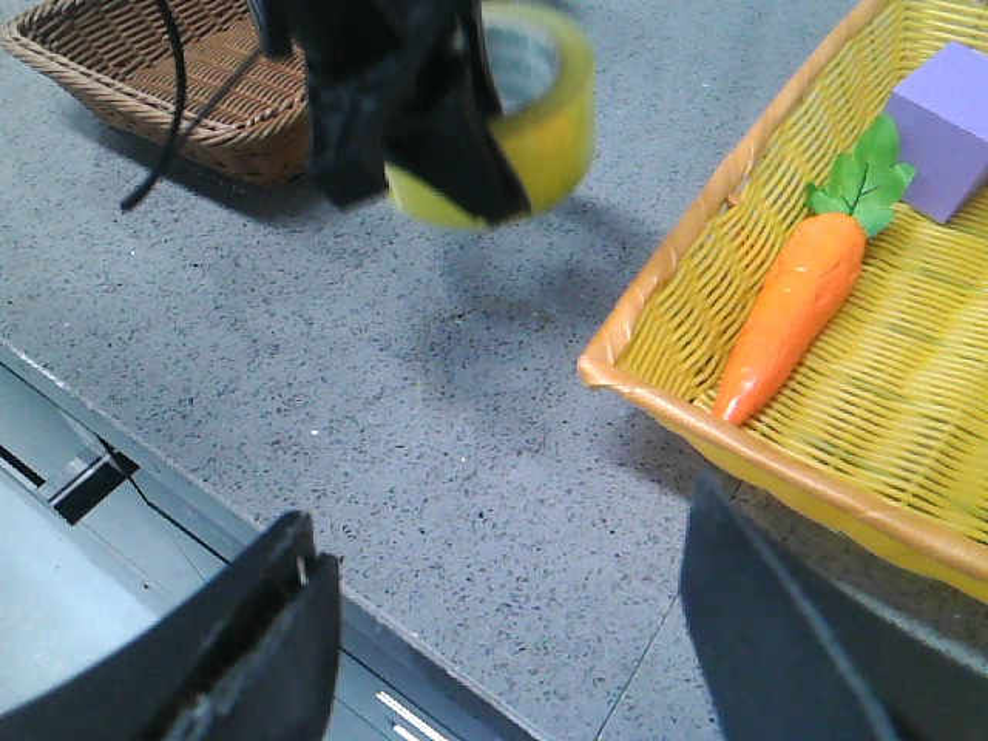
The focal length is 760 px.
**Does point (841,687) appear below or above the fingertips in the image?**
Below.

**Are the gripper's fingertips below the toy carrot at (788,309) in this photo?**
Yes.

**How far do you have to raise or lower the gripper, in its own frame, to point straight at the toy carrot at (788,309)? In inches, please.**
1.4 in down.

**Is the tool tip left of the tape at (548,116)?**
Yes.

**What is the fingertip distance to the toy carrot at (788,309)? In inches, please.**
10.9 in.

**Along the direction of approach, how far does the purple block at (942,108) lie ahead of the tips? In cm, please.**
31.4 cm.

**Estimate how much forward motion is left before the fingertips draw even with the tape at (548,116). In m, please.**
0.225 m.

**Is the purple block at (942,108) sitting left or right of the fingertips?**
Right.

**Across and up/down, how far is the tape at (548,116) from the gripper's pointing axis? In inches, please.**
0.8 in right, then 2.1 in up.

